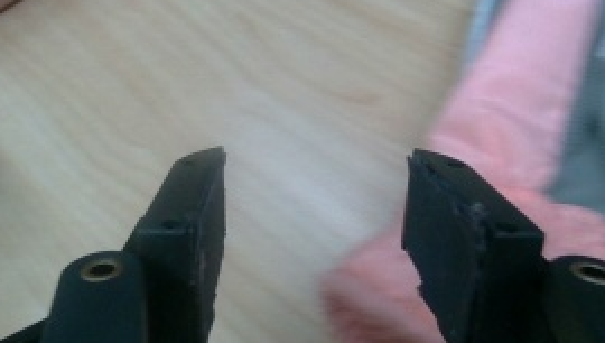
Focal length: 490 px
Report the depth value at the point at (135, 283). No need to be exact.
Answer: 6 cm
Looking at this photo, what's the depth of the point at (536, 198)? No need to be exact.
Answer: 16 cm
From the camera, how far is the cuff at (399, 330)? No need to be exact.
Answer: 14 cm
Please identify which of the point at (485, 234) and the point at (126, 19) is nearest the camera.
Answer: the point at (485, 234)
